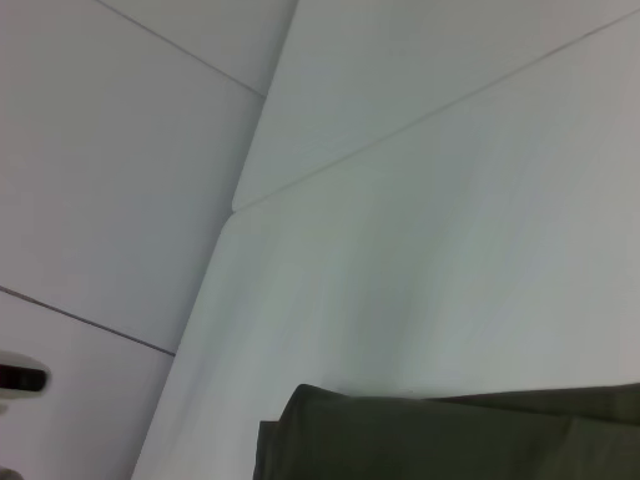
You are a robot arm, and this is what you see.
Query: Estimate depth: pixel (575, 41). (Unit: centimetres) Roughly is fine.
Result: I'd estimate 52 cm.
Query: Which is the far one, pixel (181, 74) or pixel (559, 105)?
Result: The more distant is pixel (181, 74).
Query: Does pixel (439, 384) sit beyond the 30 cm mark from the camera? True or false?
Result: True
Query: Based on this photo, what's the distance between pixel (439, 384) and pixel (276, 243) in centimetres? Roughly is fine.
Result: 39 cm
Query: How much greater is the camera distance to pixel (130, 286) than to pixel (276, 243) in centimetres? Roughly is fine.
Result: 15 cm more distance.
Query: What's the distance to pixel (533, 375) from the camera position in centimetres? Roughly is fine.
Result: 42 cm or so.
